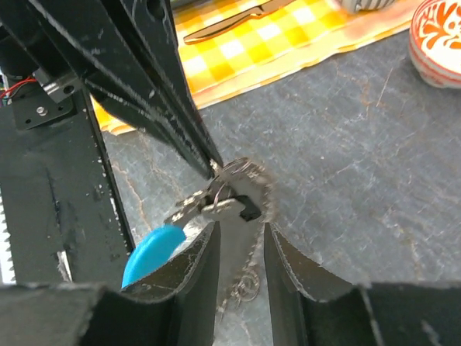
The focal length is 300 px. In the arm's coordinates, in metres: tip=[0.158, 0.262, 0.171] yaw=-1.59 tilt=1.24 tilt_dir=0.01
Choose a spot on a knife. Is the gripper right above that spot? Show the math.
Knife: at (258, 12)
Where the gripper would land: (254, 267)
Error right in the image ≈ 0.011 m
Error up in the image ≈ 0.326 m
Image right, in the arm's axes = (cos(yaw), sin(yaw)) = (cos(-1.59), sin(-1.59)) = (-0.019, -1.000)
Image up, in the arm's axes = (-sin(yaw), cos(yaw)) = (1.000, -0.019)
Move = error right * image right + error up * image up = 0.011 * (-0.019, -1.000) + 0.326 * (1.000, -0.019) = (0.326, -0.017) m
Goal = tip + move = (0.158, 0.262) + (0.326, -0.017) = (0.484, 0.245) m
Length of the move = sqrt(0.326^2 + (-0.017)^2) = 0.326 m
Lined up (within 0.02 m)? 0.326 >= 0.02, so no
